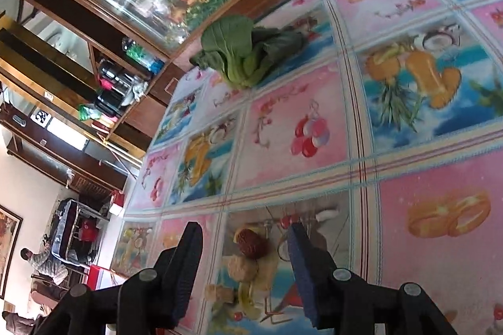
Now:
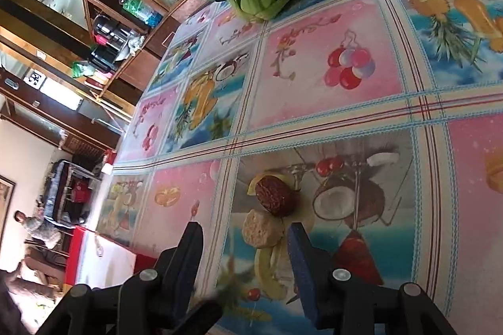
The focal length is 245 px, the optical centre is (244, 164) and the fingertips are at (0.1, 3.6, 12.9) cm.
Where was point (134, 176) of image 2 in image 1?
[144, 224]
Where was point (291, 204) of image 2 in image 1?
[262, 249]
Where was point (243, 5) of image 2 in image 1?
[229, 75]
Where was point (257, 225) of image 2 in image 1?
[237, 265]
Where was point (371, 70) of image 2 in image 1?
[326, 140]
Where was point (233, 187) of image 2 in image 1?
[223, 236]
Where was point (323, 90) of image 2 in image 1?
[289, 157]
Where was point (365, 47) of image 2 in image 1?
[324, 117]
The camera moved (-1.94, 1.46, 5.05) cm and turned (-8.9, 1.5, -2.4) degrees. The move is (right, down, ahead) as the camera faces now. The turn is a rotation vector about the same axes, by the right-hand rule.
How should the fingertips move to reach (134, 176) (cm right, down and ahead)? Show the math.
Same point in image 1: (144, 224)
Lens distortion: small
Corrected for the turn = (144, 224) rotated by (8.9, -1.5, 2.4) degrees = (137, 181)
Parallax in y = 181 - 176 = 5 px, too small to triangulate
Estimated depth ~ 31.7 cm
Right of the camera ~ -15.3 cm
Down from the camera ~ 1.7 cm
From the fingertips = (right, down, depth) - fingertips = (-15.3, 1.7, 31.7) - (0.1, 3.6, 12.9) = (-15.4, -1.9, 18.8) cm
Would the fingertips close on that exact spot? no
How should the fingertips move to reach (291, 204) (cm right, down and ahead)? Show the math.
Same point in image 1: (262, 249)
Lens distortion: small
Corrected for the turn = (262, 249) rotated by (8.9, -1.5, 2.4) degrees = (252, 209)
Parallax in x = 252 - 291 = -39 px
Pixels from centre = 252 - 244 = 8 px
Depth = (focal length * move right - pixels from centre * move ahead) / parallax = (245 * (-1.94) - 8 * 5.05) / (-39) = (-475.3 - 40.4) / (-39) = -515.7 / (-39) = 13.2 cm
Right of the camera = (x - centre x) * depth / focal length = (291 - 244) * 13.2 / 245 = 2.5 cm
Down from the camera = (y - centre y) * depth / focal length = (204 - 164) * 13.2 / 245 = 2.2 cm
From the fingertips = (right, down, depth) - fingertips = (2.5, 2.2, 13.2) - (0.1, 3.6, 12.9) = (2.4, -1.4, 0.3) cm
Would the fingertips close on that exact spot? maybe
